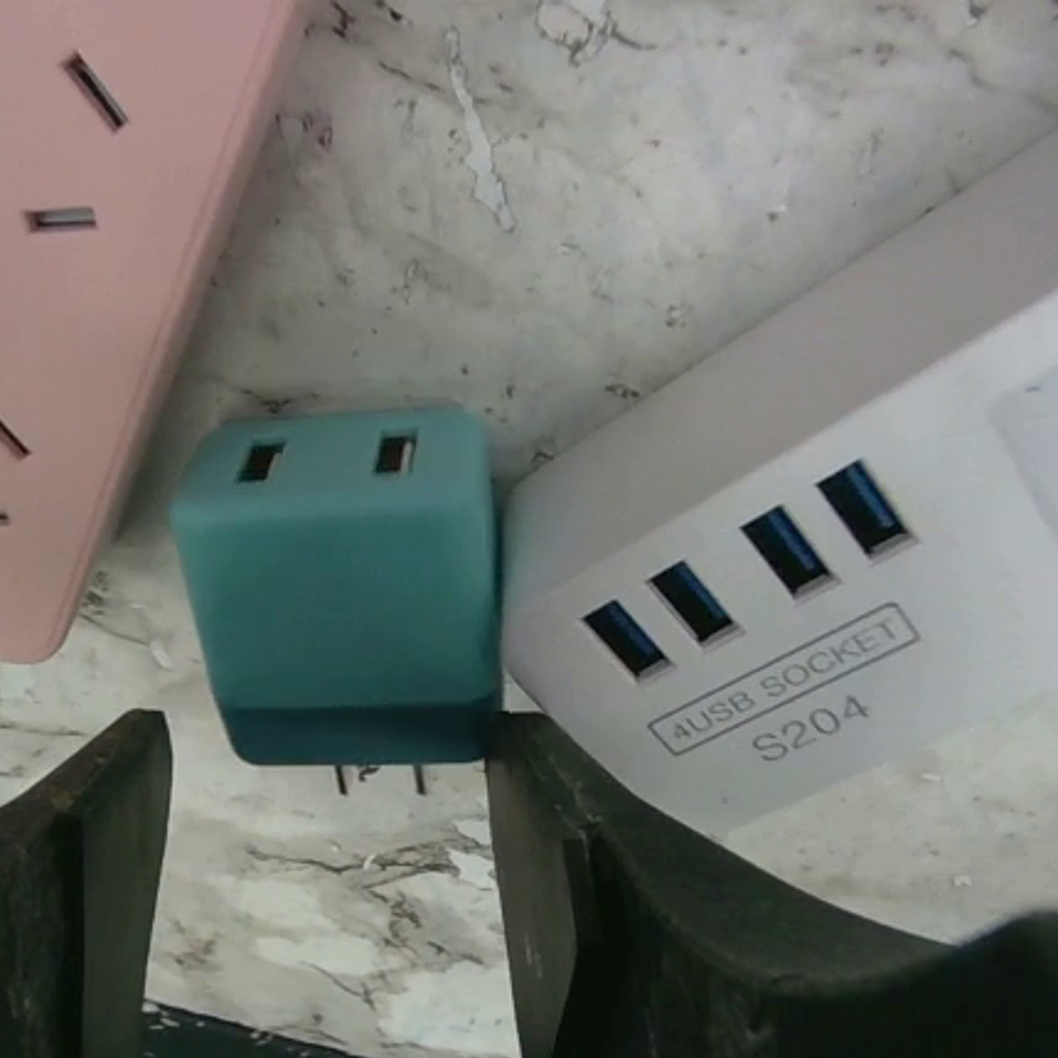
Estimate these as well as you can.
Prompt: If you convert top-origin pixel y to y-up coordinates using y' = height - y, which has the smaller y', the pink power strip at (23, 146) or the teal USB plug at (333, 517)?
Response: The teal USB plug

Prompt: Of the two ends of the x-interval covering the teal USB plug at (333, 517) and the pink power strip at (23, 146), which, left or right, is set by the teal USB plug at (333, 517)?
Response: Right

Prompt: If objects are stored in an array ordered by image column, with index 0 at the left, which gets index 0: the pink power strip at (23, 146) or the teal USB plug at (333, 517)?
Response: The pink power strip

